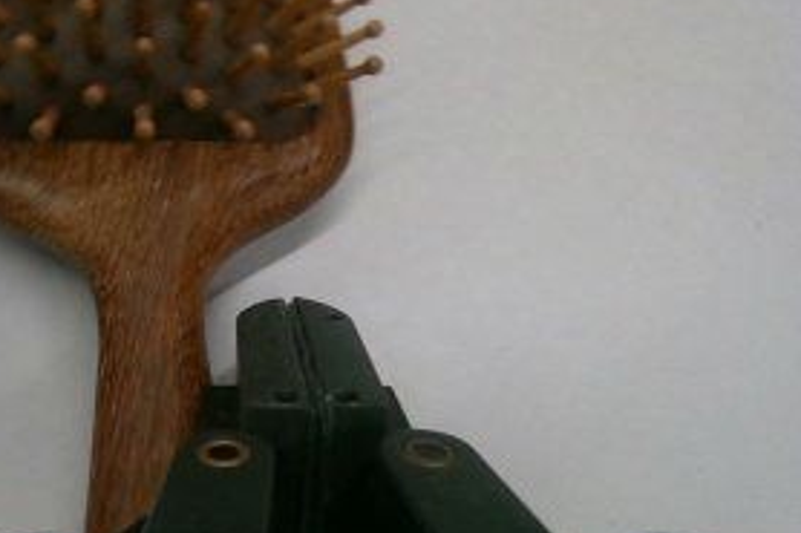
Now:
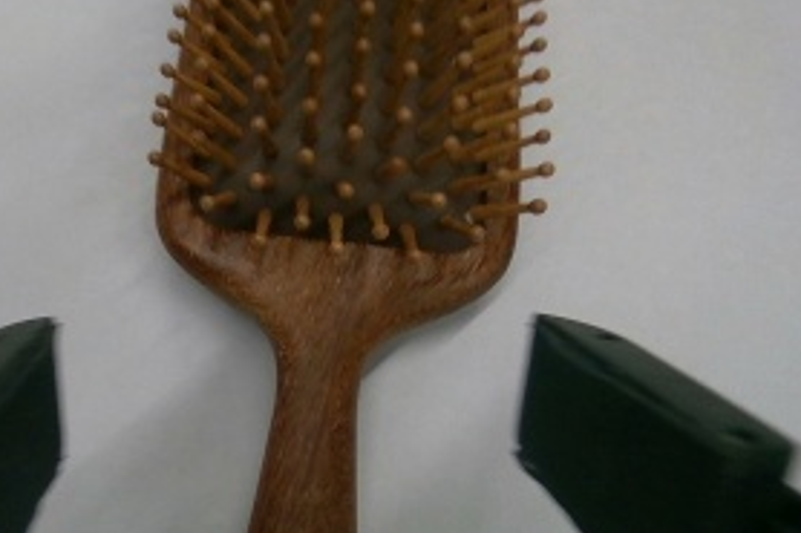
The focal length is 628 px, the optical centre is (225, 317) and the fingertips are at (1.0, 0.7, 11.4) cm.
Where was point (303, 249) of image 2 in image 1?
[107, 152]
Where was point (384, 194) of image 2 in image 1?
[195, 73]
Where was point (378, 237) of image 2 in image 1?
[198, 126]
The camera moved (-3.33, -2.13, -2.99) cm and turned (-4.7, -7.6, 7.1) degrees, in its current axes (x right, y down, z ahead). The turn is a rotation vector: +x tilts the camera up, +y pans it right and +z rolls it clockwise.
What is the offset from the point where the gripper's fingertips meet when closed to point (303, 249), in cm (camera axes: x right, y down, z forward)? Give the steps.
Match in image 1: (107, 152)
Lens distortion: small
Without the rotation = (107, 152) rotated by (4.7, 7.6, -7.1) degrees = (167, 110)
Parallax in y = 110 - 249 = -139 px
Pixels from centre = 110 - 317 = -207 px
Depth = (focal length * move down - pixels from centre * move ahead) / parallax = (628 * (-2.13) - (-207) * (-2.99)) / (-139) = (-1337.64 - 618.93) / (-139) = -1956.57 / (-139) = 14.1 cm
Right of the camera = (x - centre x) * depth / focal length = (303 - 225) * 14.1 / 628 = 1.8 cm
Down from the camera = (y - centre y) * depth / focal length = (249 - 317) * 14.1 / 628 = -1.5 cm
Offset = (right, down, depth) - fingertips = (1.8, -1.5, 14.1) - (1.0, 0.7, 11.4) = (0.8, -2.2, 2.7) cm
Between the fingers? no
